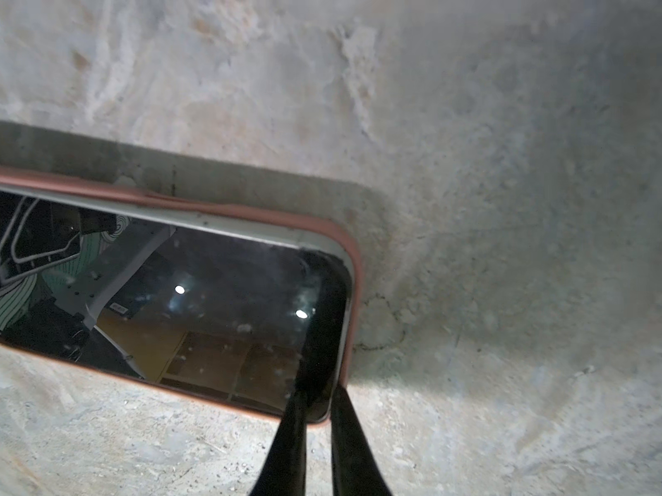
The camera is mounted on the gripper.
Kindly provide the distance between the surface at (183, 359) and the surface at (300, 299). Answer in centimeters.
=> 5.3 cm
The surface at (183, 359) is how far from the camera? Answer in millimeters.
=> 100 mm
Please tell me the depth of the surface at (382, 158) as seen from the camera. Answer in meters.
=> 0.074 m
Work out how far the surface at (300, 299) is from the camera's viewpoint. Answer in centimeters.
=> 8.4 cm
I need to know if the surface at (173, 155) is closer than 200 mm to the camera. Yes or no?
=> Yes
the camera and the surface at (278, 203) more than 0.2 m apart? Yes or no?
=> No
